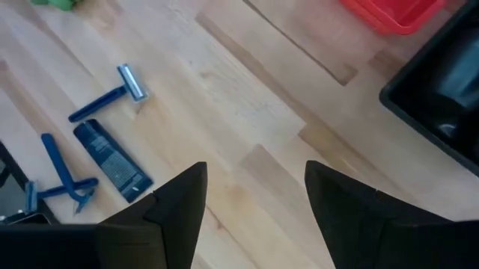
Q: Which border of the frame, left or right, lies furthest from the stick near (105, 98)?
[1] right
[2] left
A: [1] right
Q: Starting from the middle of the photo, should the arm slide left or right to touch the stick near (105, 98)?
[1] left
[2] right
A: [1] left
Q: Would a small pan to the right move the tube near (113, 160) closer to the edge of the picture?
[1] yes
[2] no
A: [1] yes
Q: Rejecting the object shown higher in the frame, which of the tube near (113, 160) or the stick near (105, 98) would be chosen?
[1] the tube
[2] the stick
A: [1] the tube
